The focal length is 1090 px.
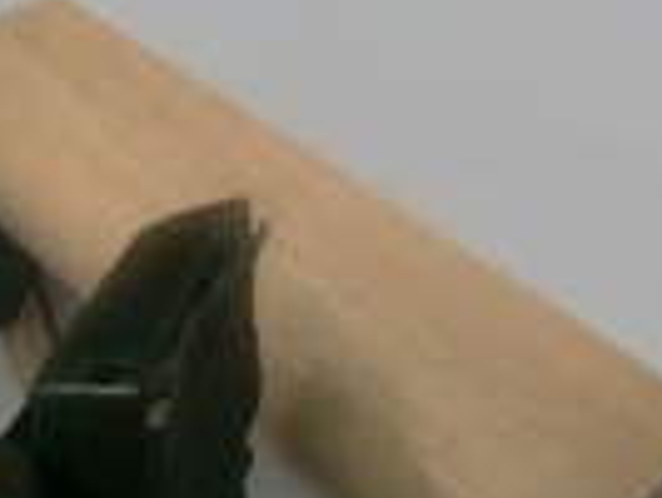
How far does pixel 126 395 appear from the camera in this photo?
6.8 centimetres

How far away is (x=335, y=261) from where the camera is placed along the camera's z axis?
0.131 m

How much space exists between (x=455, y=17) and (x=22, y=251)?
9.68 inches

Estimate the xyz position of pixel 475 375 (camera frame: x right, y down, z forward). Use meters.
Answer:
(0.016, 0.014, 0.116)

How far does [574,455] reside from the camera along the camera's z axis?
0.353 feet

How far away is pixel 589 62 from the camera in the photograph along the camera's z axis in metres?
0.348

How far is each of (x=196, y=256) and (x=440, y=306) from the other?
44 mm

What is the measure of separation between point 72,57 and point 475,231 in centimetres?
15.5

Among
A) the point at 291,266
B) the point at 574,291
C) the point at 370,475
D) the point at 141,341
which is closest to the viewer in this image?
the point at 141,341

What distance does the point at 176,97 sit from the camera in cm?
16.0

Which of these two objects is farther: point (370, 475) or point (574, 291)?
point (574, 291)

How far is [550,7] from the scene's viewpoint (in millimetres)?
373

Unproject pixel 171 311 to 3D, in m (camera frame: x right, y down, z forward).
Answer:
(-0.011, 0.004, 0.078)

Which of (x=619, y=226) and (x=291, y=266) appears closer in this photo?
(x=291, y=266)

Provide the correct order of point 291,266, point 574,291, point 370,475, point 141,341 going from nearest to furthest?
point 141,341
point 370,475
point 291,266
point 574,291

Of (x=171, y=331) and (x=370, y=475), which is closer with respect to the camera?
(x=171, y=331)

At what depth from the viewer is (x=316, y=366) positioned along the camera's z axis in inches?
4.73

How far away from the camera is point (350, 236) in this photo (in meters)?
0.135

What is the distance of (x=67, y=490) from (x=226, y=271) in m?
0.023

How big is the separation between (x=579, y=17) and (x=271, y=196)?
25.5cm

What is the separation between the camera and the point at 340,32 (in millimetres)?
373

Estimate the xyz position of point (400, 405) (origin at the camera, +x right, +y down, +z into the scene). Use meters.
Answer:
(0.008, 0.016, 0.114)

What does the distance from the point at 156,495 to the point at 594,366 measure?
0.061 m
